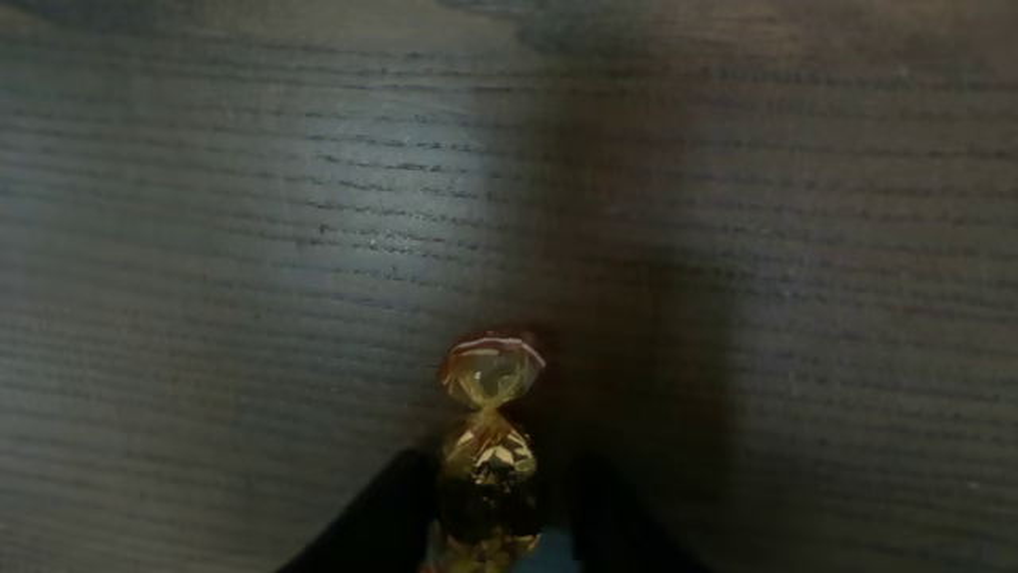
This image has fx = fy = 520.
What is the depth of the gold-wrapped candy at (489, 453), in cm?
8.0
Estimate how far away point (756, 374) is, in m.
0.09
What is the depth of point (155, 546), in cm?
10.7
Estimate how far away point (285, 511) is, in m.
0.10
